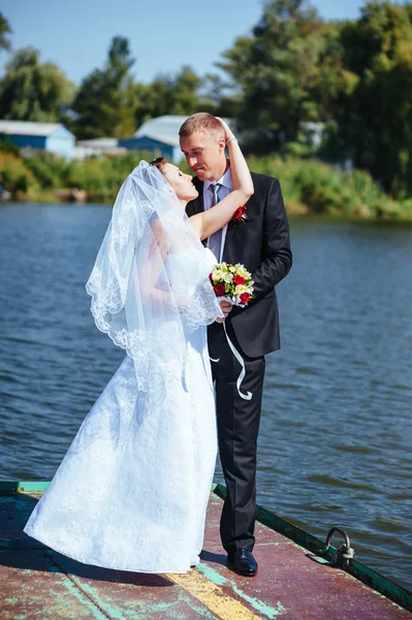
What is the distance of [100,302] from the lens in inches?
184

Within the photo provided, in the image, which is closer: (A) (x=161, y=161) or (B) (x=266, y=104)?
(A) (x=161, y=161)

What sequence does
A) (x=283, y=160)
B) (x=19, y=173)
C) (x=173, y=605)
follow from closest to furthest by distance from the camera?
(x=173, y=605)
(x=19, y=173)
(x=283, y=160)

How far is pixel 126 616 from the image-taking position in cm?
404

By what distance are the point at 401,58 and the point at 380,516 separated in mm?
52124

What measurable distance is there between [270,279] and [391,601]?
1.56m

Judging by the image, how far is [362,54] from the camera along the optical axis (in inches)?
2362

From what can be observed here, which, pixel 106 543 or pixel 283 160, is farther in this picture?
pixel 283 160

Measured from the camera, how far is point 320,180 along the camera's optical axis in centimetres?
5116

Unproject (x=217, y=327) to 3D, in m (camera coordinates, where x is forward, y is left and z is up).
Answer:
(4.63, -0.05, -0.08)

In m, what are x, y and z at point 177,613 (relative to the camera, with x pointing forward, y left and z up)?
(4.11, 0.12, -1.27)

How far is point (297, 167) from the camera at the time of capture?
51.4 m

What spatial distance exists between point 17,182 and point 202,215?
48.7 m

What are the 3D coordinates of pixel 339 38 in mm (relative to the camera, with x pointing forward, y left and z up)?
(60469, -8219, 16725)

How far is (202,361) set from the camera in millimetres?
4539

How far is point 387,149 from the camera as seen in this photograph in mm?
56844

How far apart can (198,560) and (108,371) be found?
7.32 meters

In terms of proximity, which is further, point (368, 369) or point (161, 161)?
point (368, 369)

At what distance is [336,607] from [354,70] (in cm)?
5922

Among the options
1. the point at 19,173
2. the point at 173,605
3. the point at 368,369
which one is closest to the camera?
the point at 173,605

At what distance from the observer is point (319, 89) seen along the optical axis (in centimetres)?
6209

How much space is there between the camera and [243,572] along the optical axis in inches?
181

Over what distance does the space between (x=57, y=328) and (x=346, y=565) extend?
1033 centimetres
